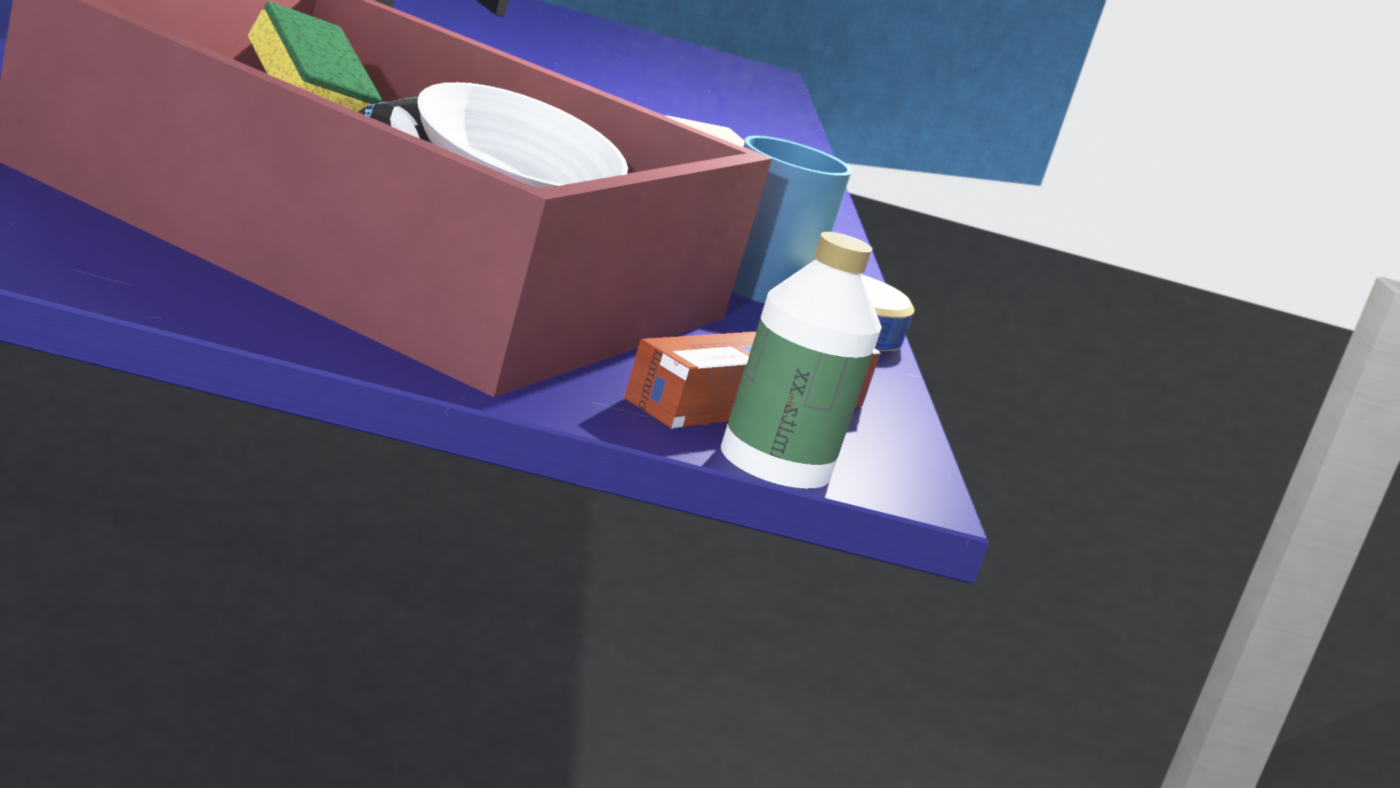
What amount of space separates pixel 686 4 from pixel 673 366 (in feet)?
15.360

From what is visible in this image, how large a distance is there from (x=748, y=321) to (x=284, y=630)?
4.377 ft

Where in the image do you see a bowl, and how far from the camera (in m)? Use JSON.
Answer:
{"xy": [516, 135], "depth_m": 1.277}

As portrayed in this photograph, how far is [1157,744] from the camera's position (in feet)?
9.586

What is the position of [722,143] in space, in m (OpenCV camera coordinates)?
(0.015, -0.172, 1.310)

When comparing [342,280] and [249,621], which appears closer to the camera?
[342,280]

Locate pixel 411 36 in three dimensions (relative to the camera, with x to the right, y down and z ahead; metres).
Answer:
(-0.213, -0.264, 1.408)

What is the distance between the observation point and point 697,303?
1296 mm

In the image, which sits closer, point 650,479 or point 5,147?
point 650,479

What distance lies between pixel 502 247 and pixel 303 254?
5.49 inches

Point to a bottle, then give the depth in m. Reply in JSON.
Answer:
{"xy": [805, 369], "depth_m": 1.063}

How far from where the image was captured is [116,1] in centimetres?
125.5

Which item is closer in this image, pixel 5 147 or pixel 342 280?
pixel 342 280

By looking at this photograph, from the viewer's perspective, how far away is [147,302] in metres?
1.073

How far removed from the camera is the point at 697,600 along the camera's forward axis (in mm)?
2937

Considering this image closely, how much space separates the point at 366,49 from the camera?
1.427 meters

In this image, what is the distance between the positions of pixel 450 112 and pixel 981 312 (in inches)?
152.59

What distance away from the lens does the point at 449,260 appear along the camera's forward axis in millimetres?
1083

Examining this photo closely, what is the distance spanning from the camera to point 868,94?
6.227 meters
